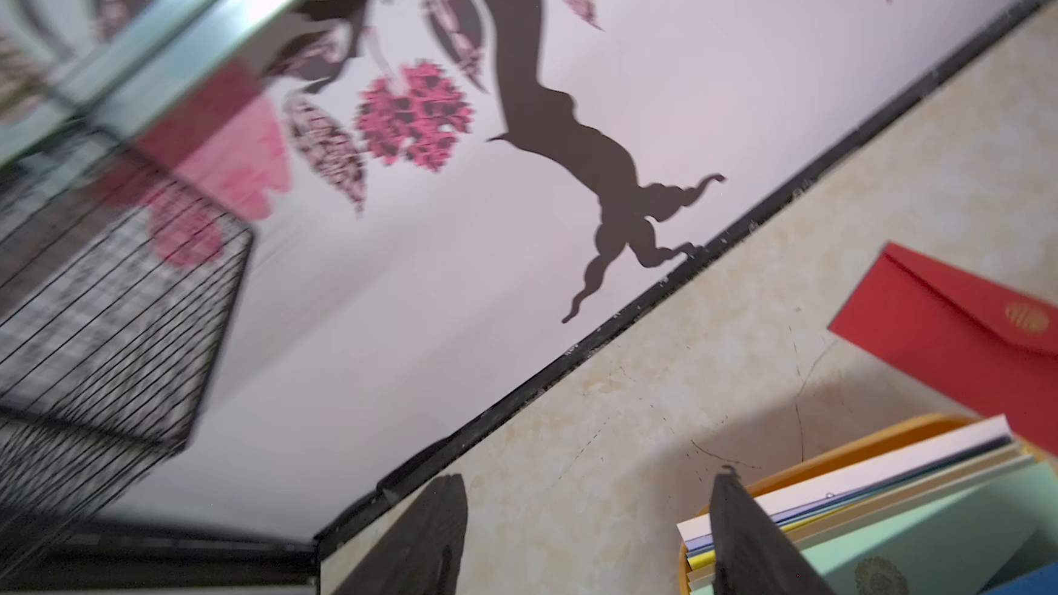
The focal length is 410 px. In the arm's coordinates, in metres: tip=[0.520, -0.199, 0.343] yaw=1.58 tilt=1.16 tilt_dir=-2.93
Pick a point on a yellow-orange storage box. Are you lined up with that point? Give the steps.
Yellow-orange storage box: pixel (924, 422)
Going straight down, the gripper lands at: (743, 572)
Gap right in the picture ~ 0.144 m
Gap up in the picture ~ 0.073 m
Picture right, in the arm's axes = (cos(yaw), sin(yaw)) = (cos(1.58), sin(1.58)) = (-0.009, 1.000)
Picture up, in the arm's axes = (-sin(yaw), cos(yaw)) = (-1.000, -0.009)
Move = gap right * picture right + gap up * picture up = 0.144 * (-0.009, 1.000) + 0.073 * (-1.000, -0.009) = (-0.074, 0.143) m
Goal = tip + move = (0.520, -0.199) + (-0.074, 0.143) = (0.446, -0.056) m
Length of the move = sqrt((-0.074)**2 + 0.143**2) = 0.161 m
Lined up (within 0.02 m)? 0.161 >= 0.02, so no
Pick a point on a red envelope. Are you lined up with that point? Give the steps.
Red envelope: pixel (1010, 355)
Going straight down, the gripper lands at: (743, 572)
Gap right in the picture ~ 0.238 m
Gap up in the picture ~ 0.130 m
Picture right, in the arm's axes = (cos(yaw), sin(yaw)) = (cos(1.58), sin(1.58)) = (-0.009, 1.000)
Picture up, in the arm's axes = (-sin(yaw), cos(yaw)) = (-1.000, -0.009)
Move = gap right * picture right + gap up * picture up = 0.238 * (-0.009, 1.000) + 0.130 * (-1.000, -0.009) = (-0.132, 0.237) m
Goal = tip + move = (0.520, -0.199) + (-0.132, 0.237) = (0.388, 0.038) m
Length of the move = sqrt((-0.132)**2 + 0.237**2) = 0.271 m
Lined up (within 0.02 m)? 0.271 >= 0.02, so no
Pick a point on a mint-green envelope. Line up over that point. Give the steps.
Mint-green envelope: pixel (935, 527)
Going straight down, the gripper lands at: (743, 572)
Gap right in the picture ~ 0.121 m
Gap up in the picture ~ 0.014 m
Picture right, in the arm's axes = (cos(yaw), sin(yaw)) = (cos(1.58), sin(1.58)) = (-0.009, 1.000)
Picture up, in the arm's axes = (-sin(yaw), cos(yaw)) = (-1.000, -0.009)
Move = gap right * picture right + gap up * picture up = 0.121 * (-0.009, 1.000) + 0.014 * (-1.000, -0.009) = (-0.015, 0.121) m
Goal = tip + move = (0.520, -0.199) + (-0.015, 0.121) = (0.505, -0.078) m
Length of the move = sqrt((-0.015)**2 + 0.121**2) = 0.122 m
Lined up already (within 0.02 m)? 0.122 >= 0.02, so no
